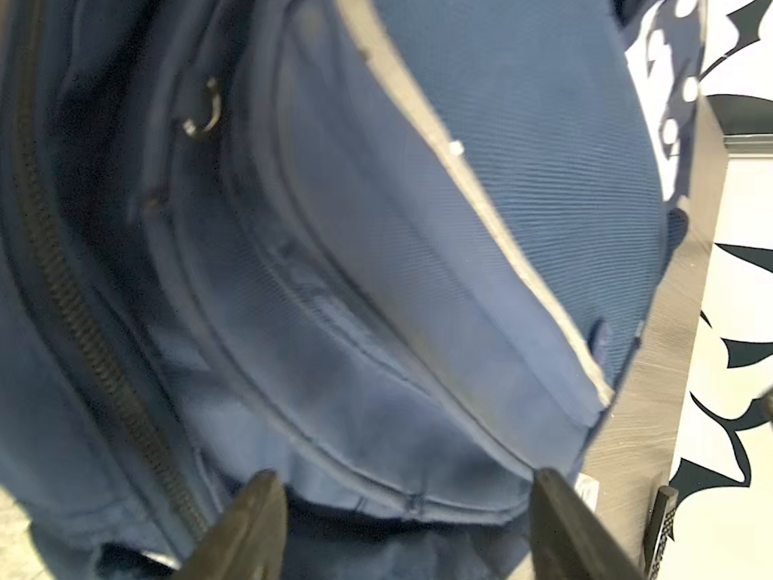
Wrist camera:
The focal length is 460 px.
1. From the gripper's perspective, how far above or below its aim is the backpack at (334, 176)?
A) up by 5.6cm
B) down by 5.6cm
A
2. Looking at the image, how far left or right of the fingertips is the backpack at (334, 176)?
left by 1.4cm
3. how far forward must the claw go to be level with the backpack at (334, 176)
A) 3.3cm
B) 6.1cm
A
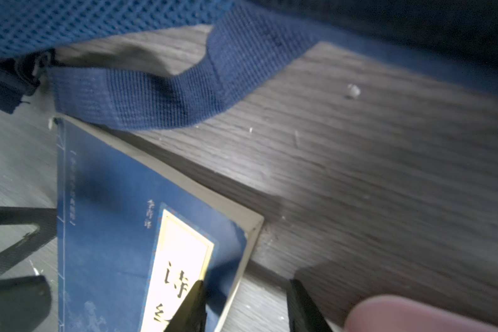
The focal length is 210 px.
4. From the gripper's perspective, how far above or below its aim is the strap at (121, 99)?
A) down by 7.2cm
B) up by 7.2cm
B
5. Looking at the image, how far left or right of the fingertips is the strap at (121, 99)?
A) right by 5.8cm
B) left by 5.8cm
B
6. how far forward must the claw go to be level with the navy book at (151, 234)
1.6cm
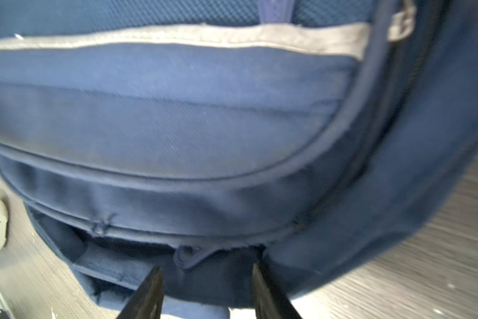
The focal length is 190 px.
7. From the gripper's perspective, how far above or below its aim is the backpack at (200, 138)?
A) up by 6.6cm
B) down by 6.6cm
A
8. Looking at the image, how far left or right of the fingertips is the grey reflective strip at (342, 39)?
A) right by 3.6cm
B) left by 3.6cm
A
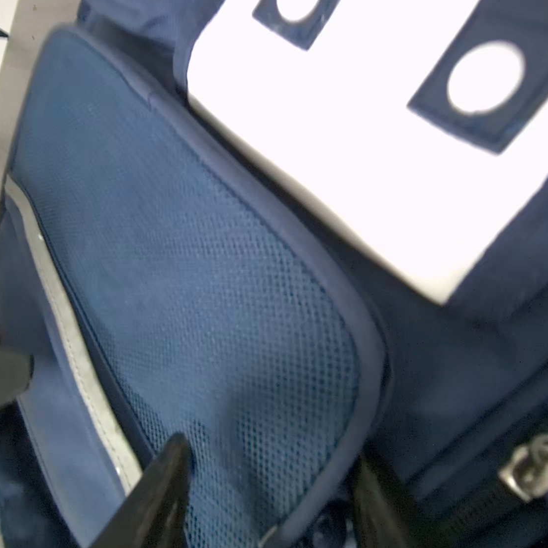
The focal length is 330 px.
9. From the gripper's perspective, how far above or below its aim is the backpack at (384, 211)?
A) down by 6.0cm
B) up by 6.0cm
B
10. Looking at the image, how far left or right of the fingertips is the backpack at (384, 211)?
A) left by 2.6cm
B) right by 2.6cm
B
